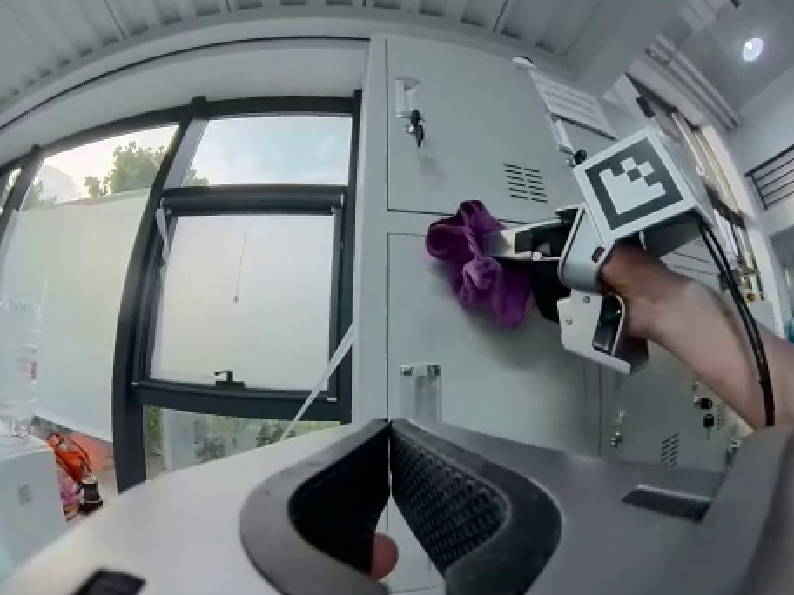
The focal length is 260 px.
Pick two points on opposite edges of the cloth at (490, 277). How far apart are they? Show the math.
True size ~ 12.7 cm
Opposite edges: (452, 216), (519, 324)
Size in pixels = sqrt((519 - 452)**2 + (324 - 216)**2) = 127 px
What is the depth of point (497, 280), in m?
0.229
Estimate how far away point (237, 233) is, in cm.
99.3
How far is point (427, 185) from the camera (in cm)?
31.8
